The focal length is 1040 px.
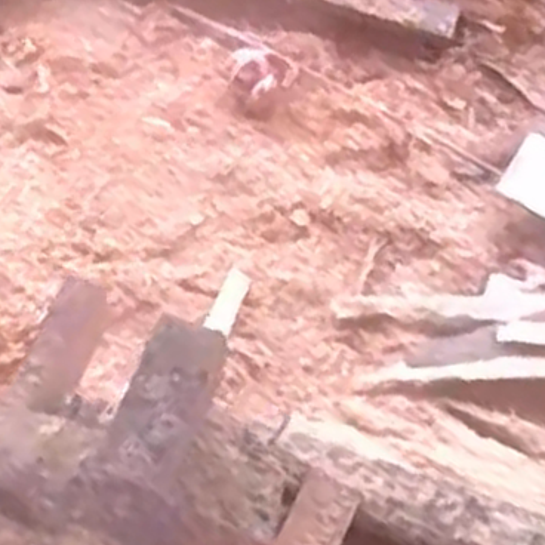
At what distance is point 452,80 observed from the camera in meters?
1.465

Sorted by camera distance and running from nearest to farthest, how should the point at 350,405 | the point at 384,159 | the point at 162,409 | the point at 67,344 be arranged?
the point at 162,409, the point at 67,344, the point at 350,405, the point at 384,159

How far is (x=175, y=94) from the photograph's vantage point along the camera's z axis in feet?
4.777

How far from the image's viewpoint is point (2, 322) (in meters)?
1.282

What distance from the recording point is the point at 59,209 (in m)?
1.343

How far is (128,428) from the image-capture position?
66.5cm

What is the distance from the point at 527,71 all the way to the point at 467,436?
53.3 cm

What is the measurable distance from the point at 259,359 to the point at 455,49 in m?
0.541

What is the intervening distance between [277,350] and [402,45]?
495mm

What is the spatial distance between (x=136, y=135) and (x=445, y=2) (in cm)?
48.3

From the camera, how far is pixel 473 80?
57.68 inches

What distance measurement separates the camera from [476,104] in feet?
4.758

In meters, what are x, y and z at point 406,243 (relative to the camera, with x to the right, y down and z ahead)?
(0.166, -0.037, 1.328)

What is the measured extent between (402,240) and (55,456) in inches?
28.08

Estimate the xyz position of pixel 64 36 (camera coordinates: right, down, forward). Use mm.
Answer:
(-302, -343, 1476)

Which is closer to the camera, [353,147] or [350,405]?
[350,405]

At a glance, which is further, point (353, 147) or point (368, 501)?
point (353, 147)

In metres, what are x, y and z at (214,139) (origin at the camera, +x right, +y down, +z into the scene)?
(-0.079, -0.180, 1.412)

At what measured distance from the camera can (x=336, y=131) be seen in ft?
4.687

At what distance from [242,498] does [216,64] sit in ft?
3.015

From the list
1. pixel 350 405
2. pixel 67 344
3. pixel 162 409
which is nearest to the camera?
pixel 162 409

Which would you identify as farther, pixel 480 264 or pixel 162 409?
pixel 480 264

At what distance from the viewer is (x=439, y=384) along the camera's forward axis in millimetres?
1251
